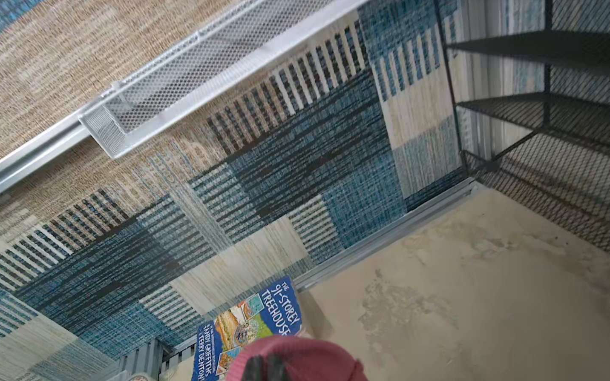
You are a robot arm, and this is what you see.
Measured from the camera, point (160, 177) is 41 centimetres away.
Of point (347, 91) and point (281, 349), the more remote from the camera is point (347, 91).
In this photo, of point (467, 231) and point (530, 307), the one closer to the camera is point (530, 307).
